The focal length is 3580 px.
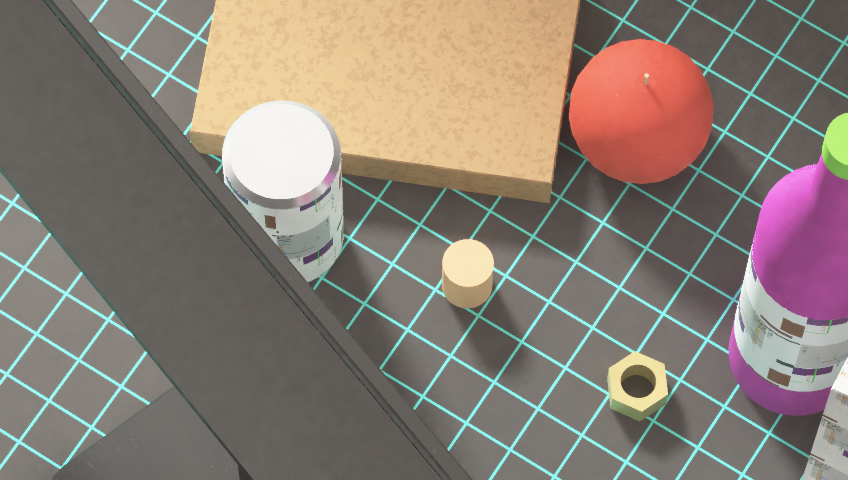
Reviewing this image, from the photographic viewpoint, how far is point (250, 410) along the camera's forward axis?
1.781 m

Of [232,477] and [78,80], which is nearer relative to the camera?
[78,80]

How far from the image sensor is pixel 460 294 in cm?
206.5

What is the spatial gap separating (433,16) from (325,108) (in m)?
0.087

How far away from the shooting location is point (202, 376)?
183.3 centimetres

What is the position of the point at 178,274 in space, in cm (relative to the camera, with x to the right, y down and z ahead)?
(-11.8, 1.7, 172.5)

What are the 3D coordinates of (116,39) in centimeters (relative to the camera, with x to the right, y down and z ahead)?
(-18.4, -12.0, 214.9)

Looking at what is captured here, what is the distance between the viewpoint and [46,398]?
81.11 inches

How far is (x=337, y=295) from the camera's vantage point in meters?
2.086

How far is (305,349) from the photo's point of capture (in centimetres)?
158.9

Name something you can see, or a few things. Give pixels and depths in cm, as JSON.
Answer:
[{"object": "nut", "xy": [640, 368], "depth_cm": 205.8}]

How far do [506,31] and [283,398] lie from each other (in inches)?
19.05

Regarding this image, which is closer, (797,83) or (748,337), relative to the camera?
(748,337)

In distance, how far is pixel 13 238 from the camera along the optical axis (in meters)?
2.099

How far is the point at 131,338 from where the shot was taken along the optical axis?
81.69 inches

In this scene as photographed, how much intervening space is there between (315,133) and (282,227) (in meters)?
0.057

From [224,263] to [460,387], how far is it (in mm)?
463
